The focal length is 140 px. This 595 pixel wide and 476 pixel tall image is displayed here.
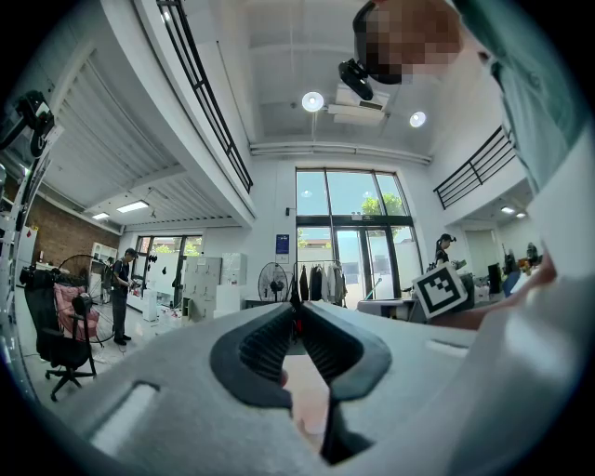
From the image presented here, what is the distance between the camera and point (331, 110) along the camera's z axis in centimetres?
288.8

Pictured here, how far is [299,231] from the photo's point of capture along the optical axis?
3567 mm

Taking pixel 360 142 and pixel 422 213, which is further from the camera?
pixel 360 142

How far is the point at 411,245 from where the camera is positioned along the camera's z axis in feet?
11.205

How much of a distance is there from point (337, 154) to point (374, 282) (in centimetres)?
387.4

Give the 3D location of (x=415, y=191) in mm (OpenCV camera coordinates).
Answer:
(3789, -1443, 3606)

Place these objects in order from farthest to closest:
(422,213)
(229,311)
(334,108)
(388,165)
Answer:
(388,165) → (422,213) → (334,108) → (229,311)

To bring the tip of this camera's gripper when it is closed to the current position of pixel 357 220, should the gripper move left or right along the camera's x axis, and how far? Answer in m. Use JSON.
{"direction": "right", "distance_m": 1.626}

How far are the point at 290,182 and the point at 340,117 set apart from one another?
234.6 centimetres

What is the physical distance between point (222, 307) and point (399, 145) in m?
7.379

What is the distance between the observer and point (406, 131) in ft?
11.582

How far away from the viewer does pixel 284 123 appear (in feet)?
12.327

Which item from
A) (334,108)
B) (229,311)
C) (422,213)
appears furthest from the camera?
(422,213)

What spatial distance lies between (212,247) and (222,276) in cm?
99.6

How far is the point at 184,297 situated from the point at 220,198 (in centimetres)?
233.3

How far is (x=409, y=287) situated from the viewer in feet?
10.032

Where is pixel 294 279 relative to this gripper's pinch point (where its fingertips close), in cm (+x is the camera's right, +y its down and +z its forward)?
(-7.1, 88.3, 281.3)

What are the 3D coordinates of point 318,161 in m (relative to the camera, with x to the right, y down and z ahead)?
(0.645, -2.269, 3.933)

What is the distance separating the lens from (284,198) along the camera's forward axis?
360.7 cm

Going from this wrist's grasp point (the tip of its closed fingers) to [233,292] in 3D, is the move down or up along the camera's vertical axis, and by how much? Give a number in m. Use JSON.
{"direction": "down", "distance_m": 1.023}

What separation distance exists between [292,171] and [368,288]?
3.816 metres

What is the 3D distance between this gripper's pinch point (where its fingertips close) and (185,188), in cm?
298.4

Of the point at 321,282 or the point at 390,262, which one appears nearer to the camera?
the point at 321,282

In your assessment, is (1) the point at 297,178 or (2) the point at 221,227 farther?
(1) the point at 297,178

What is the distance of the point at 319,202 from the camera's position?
381.8 cm

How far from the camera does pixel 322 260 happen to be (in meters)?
3.276

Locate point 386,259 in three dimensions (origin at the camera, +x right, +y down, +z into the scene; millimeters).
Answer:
(2371, 641, 3335)
